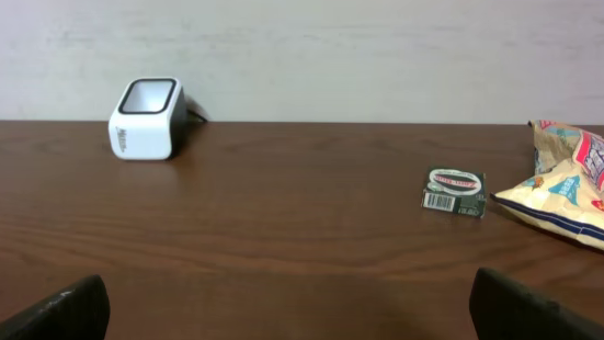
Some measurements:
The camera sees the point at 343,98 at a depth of 0.615 metres.
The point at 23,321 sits 0.065 metres from the camera.
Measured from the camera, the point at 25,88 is 0.606 metres away.
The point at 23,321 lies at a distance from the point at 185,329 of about 0.227 metres.
